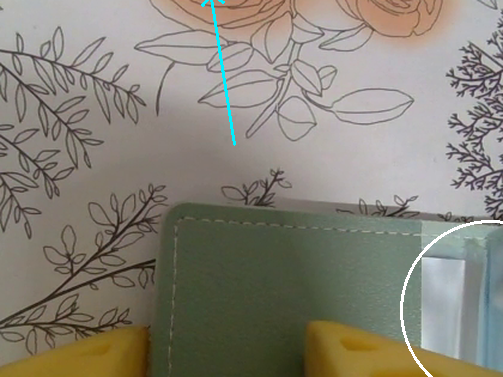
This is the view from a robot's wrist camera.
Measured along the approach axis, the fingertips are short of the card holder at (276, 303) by 0.6 cm.
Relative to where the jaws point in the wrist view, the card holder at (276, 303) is 0.5 cm up.
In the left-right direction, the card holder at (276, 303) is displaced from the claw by 1.0 cm to the right.
